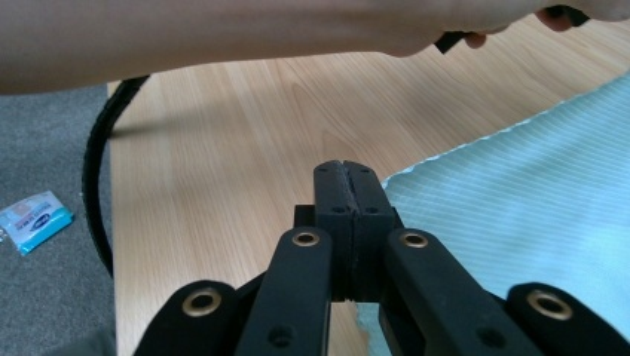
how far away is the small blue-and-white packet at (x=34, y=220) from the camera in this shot Around 0.880 m
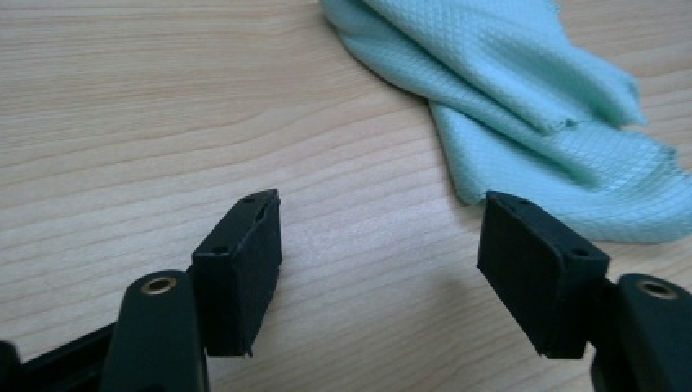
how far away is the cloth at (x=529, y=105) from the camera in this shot Around 0.132 m
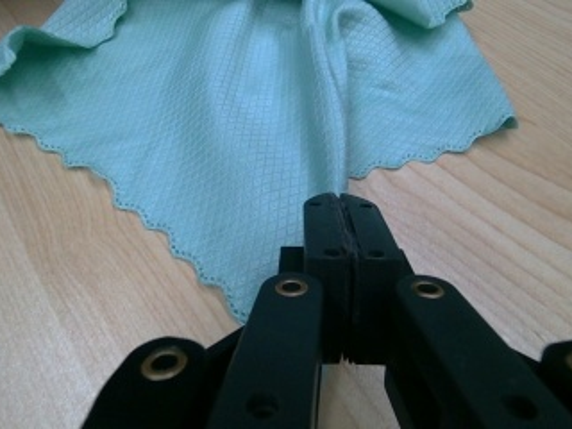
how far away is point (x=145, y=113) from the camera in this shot Around 0.155 m
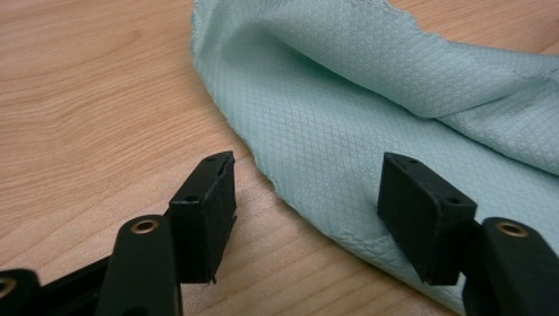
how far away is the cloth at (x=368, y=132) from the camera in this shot Around 0.110 m
